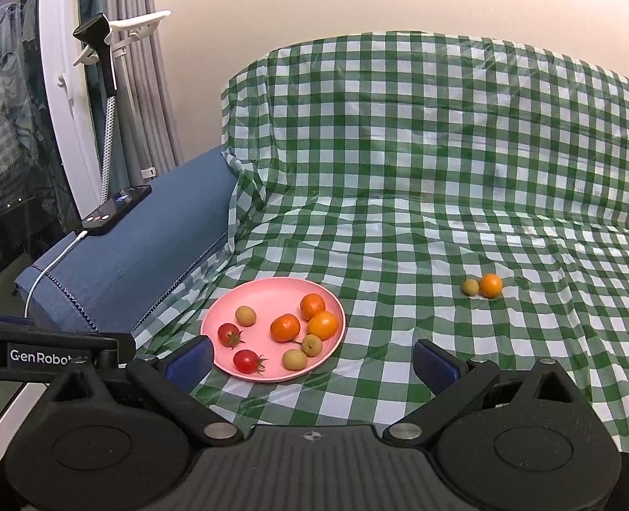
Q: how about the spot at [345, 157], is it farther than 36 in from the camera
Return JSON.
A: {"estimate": false}
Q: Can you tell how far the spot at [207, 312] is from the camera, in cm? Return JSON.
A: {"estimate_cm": 42.8}
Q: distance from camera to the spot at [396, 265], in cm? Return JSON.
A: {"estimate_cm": 53.9}
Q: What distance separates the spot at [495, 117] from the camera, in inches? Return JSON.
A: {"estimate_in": 23.4}
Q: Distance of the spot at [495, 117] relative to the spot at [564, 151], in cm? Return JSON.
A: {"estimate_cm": 20.5}
